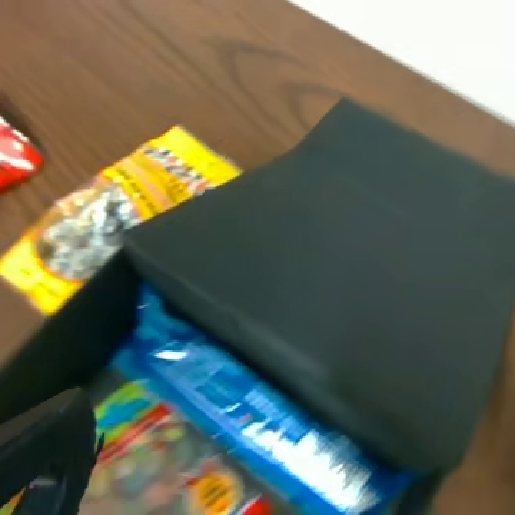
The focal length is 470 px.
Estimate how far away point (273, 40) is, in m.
0.454
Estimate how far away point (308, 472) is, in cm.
22.5
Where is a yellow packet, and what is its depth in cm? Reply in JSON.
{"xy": [173, 169], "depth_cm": 32.7}
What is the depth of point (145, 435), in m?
0.254
